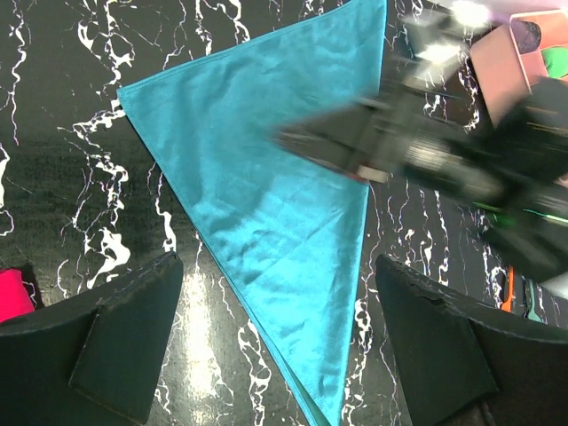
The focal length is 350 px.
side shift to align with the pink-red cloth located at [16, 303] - 20.8 cm to the left
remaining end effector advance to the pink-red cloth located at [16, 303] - 3.7 cm
